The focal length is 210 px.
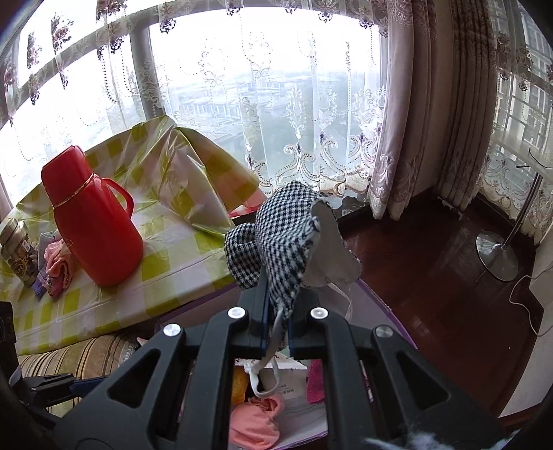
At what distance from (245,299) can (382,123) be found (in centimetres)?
104.0

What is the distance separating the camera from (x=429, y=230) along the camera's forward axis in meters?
1.167

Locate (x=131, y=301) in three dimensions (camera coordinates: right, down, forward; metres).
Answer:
(-0.228, 0.133, 0.249)

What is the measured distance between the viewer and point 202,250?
32.2cm

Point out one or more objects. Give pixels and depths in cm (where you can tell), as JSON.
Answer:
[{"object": "red thermos", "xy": [93, 218]}, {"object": "green-checked cover", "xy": [179, 252], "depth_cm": 32.3}, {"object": "black-and-white checked cloth hat", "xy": [283, 235], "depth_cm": 9.1}, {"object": "pink cloth", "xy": [252, 422]}, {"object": "jar", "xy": [17, 249]}]

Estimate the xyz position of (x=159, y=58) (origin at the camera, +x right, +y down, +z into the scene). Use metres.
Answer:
(-0.421, -0.547, 0.504)

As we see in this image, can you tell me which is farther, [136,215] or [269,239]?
[136,215]

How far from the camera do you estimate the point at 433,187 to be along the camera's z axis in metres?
1.283

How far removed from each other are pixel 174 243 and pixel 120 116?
0.581m

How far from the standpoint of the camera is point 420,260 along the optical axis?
1.009 metres

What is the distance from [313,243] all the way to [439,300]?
3.863 feet

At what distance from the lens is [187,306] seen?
0.274 m

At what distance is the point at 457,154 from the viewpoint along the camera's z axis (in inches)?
38.52

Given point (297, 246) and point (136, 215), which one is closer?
point (297, 246)

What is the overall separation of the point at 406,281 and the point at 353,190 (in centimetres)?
60.0

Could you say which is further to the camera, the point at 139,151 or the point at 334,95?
the point at 334,95

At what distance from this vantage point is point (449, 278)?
2.915 ft

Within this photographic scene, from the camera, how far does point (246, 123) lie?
72.2 cm
